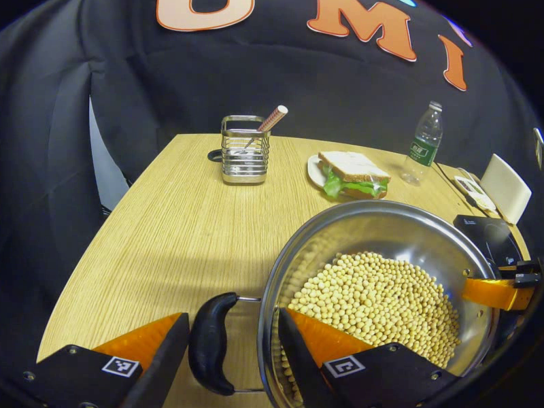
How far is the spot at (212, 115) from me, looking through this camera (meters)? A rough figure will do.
Depth: 0.62 m.

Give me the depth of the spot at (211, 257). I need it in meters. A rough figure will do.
That's 0.22 m.

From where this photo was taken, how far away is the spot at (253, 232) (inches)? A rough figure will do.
It's 10 in away.

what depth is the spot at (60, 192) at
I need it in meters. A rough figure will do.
0.38 m.

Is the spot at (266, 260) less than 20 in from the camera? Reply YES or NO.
YES

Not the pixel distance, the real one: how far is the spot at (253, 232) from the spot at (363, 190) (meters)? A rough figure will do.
Looks like 0.19 m.

